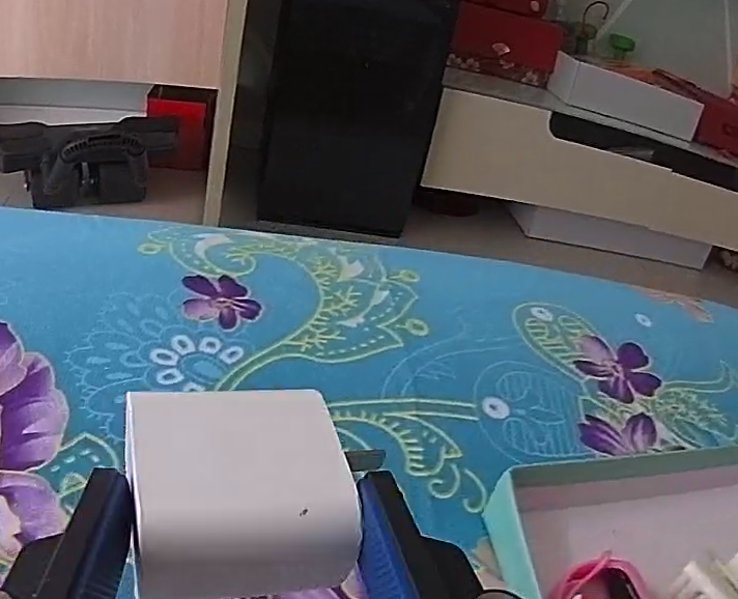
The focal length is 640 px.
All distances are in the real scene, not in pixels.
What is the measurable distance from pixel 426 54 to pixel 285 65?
27.9cm

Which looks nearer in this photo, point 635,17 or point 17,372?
point 17,372

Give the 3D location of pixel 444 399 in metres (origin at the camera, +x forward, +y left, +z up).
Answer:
(0.326, -0.040, -0.051)

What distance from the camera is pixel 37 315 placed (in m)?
0.300

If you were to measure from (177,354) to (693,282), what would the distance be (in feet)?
5.650

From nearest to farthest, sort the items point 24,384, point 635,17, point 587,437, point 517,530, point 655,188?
point 517,530 → point 24,384 → point 587,437 → point 655,188 → point 635,17

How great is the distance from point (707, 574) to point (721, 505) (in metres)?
0.097

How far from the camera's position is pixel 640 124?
1.447 meters

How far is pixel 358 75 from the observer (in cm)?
119.8

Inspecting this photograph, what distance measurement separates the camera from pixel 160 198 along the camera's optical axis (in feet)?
4.103

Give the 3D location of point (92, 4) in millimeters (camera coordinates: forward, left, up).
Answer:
(1164, 561, 643)

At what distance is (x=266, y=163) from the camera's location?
126.7 centimetres

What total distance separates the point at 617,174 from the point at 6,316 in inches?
56.30

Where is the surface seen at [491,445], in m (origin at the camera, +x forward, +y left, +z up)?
(0.309, -0.063, -0.071)

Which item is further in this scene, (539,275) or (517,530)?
(539,275)

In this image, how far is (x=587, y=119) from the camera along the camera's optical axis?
4.498 feet

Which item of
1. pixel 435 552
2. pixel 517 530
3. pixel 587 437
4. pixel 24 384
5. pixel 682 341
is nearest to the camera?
pixel 435 552

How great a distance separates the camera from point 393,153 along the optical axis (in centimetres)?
130.3

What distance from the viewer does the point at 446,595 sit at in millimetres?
87

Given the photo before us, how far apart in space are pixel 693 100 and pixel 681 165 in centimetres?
17.4

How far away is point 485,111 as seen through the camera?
1.308 metres

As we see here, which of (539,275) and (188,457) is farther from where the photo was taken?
(539,275)

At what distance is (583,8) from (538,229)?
63.2 cm
